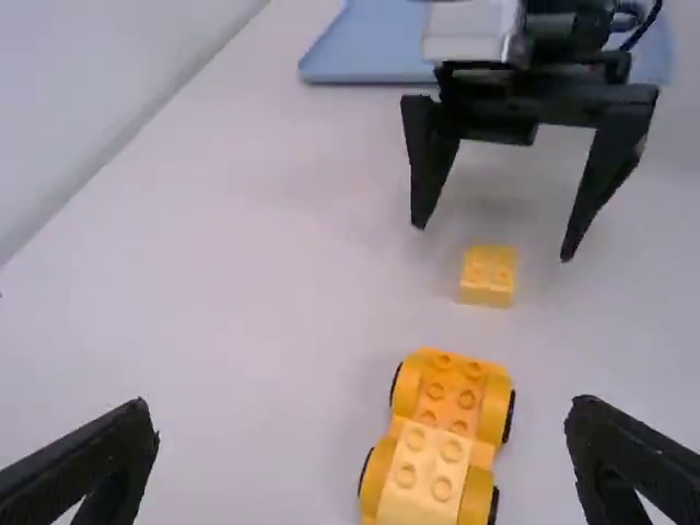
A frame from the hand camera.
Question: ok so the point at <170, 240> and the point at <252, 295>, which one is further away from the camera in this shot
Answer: the point at <170, 240>

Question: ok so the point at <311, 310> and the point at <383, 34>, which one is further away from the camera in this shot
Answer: the point at <383, 34>

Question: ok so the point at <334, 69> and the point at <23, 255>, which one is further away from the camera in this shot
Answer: the point at <334, 69>

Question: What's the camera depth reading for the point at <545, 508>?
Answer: roughly 200 millimeters

